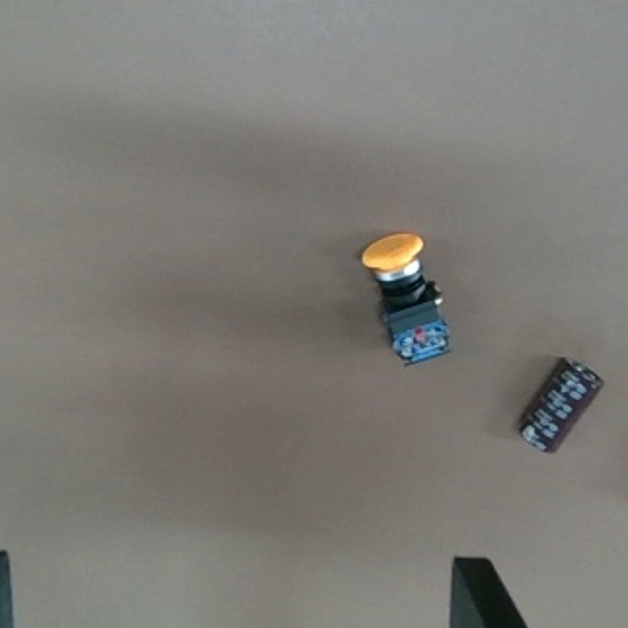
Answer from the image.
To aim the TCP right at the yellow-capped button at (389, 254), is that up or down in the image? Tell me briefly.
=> Needs to go up.
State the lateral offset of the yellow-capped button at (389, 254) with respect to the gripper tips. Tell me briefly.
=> Around 7.6 cm to the right.
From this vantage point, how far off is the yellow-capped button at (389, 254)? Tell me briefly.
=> 46.7 cm, roughly.
